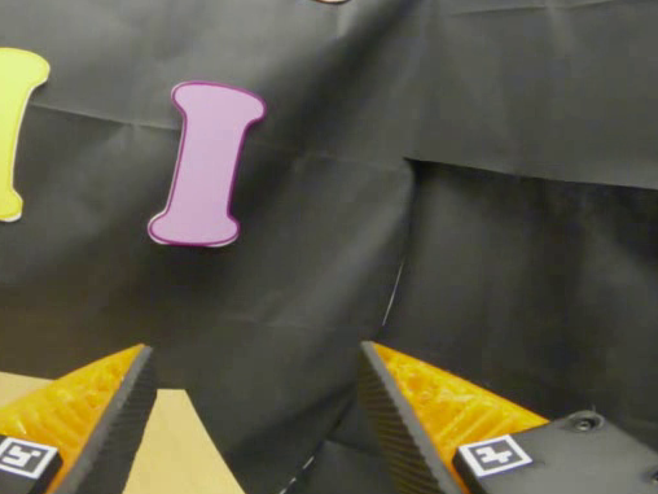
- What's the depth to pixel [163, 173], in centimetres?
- roughly 66.4cm
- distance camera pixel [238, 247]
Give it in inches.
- roughly 30.3in
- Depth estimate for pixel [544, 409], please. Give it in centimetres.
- roughly 65.2cm
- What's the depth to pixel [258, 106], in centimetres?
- roughly 69.2cm
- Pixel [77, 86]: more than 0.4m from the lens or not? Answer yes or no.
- yes
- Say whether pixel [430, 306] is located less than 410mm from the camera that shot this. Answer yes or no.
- no
